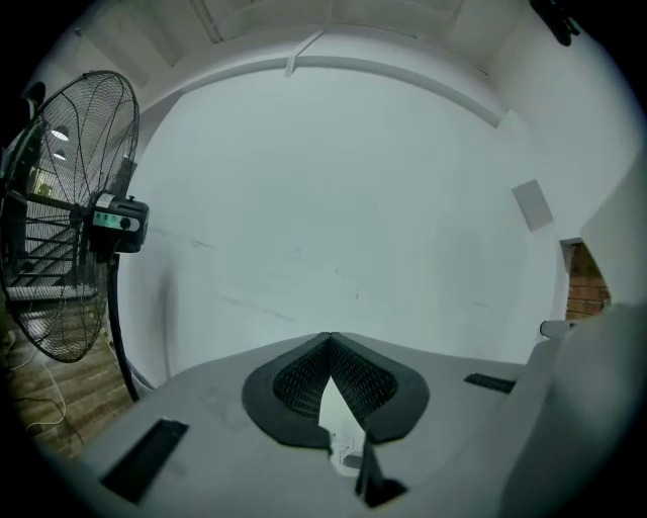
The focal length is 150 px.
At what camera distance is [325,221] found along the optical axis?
425 mm

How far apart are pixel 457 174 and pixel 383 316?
0.575 m

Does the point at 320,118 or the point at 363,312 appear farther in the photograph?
the point at 320,118

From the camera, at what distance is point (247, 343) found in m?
0.409

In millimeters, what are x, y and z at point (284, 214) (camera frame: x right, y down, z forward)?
(-122, -131, 431)

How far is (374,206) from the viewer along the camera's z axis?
0.422 meters

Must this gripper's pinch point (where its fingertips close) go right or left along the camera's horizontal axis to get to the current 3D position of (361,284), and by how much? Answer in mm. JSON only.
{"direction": "right", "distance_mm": 88}

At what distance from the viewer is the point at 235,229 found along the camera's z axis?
1.425 ft

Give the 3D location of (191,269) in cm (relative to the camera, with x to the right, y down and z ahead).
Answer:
(-47.0, 3.5, 43.2)

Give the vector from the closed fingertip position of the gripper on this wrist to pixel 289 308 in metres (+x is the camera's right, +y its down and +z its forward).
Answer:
(-0.111, 0.083, 0.303)

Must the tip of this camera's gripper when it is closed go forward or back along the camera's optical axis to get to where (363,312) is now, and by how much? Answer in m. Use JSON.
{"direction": "forward", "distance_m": 0.294}

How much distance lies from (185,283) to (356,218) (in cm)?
62.4

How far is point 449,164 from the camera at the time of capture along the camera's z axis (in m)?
0.422

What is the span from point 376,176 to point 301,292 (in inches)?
16.37

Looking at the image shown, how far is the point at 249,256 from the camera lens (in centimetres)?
42.7

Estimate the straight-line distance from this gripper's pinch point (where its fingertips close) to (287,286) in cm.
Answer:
32.9

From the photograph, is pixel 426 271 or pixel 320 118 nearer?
pixel 426 271

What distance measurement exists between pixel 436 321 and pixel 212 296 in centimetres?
70.9

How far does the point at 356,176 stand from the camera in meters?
0.430

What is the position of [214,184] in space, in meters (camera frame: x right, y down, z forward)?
(-0.404, -0.272, 0.449)

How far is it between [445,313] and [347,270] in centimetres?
34.2

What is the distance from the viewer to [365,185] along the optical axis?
42.7cm

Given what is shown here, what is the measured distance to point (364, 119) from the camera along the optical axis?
44.3 cm

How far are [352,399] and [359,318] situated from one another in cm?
34.4
